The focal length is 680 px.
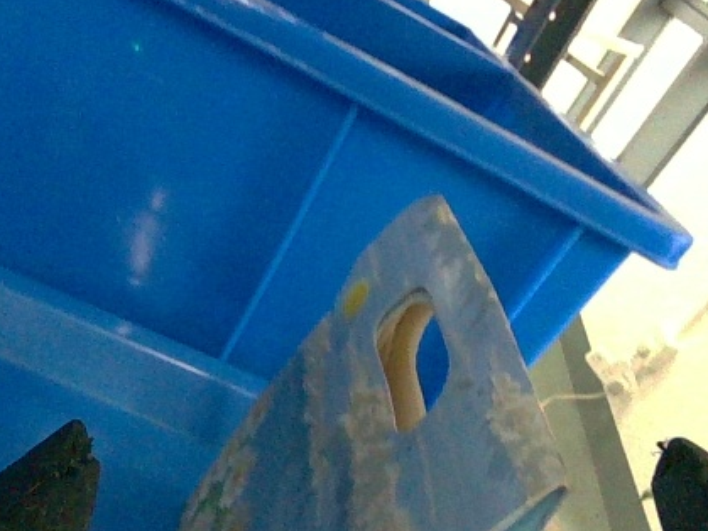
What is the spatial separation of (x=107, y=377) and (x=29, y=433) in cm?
4.1

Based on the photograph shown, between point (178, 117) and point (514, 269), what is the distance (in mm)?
148

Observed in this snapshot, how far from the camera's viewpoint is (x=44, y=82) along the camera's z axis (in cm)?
25.4

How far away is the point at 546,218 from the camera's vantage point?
0.271 m

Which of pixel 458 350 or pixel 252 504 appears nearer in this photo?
pixel 458 350

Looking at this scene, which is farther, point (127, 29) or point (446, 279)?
point (127, 29)

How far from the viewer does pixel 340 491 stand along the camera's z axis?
15.3cm

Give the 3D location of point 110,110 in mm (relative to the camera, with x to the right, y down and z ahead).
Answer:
(-94, -60, 259)

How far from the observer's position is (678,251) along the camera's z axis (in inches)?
10.85

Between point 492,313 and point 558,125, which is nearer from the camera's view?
point 492,313

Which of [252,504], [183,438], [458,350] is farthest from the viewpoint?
[183,438]

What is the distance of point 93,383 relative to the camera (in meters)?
0.290

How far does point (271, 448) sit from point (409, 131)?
127mm

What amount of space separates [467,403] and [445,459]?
1.2 cm

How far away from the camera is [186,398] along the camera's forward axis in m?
0.294

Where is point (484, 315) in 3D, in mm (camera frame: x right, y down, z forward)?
(28, 11, 151)

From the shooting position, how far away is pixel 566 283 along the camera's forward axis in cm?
28.7

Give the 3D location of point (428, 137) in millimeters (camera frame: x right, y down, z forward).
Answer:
(27, -47, 253)

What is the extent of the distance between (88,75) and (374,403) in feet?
0.568

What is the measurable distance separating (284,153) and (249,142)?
0.014m

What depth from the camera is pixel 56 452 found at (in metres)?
0.085

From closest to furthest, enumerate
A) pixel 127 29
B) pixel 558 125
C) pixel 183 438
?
pixel 127 29 → pixel 183 438 → pixel 558 125

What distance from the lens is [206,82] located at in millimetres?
251
